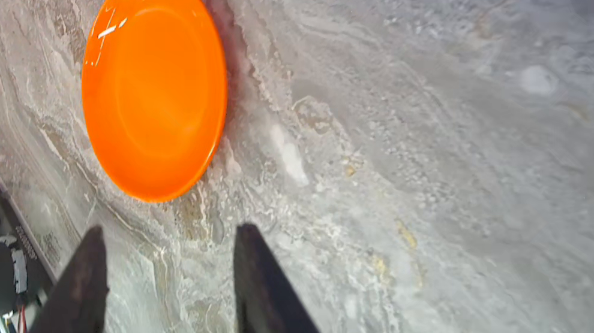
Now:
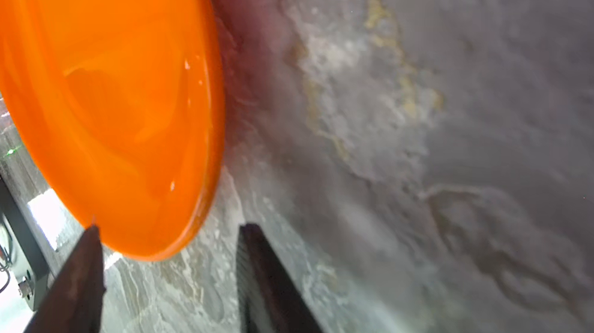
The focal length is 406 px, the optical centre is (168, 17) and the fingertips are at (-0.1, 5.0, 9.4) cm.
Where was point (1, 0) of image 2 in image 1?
[105, 76]
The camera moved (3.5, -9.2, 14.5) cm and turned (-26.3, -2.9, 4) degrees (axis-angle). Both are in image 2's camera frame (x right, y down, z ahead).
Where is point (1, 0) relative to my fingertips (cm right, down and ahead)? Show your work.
Same point in image 1: (105, 76)
Lens distortion: small
Corrected for the turn = (105, 76) rotated by (26.3, 2.9, -4) degrees = (122, -111)
Parallax in x = 122 - 1 = 121 px
Pixels from centre = 122 - 168 = -46 px
Depth = (focal length * move right - pixels from centre * move ahead) / parallax = (406 * 3.5 - (-46) * 14.5) / 121 = (1421 - (-667)) / 121 = 2088 / 121 = 17.3 cm
Right of the camera = (x - centre x) * depth / focal length = (1 - 168) * 17.3 / 406 = -7.1 cm
Down from the camera = (y - centre y) * depth / focal length = (0 - 17) * 17.3 / 406 = -0.7 cm
Offset = (right, down, depth) - fingertips = (-7.1, -0.7, 17.3) - (-0.1, 5.0, 9.4) = (-7.0, -5.7, 7.9) cm
Between the fingers? no
